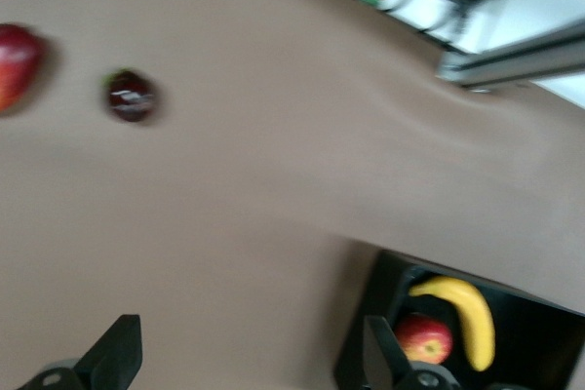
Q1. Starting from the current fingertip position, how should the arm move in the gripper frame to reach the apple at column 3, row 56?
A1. left 284 mm, up 187 mm, forward 256 mm

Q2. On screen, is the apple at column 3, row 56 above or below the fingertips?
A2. above

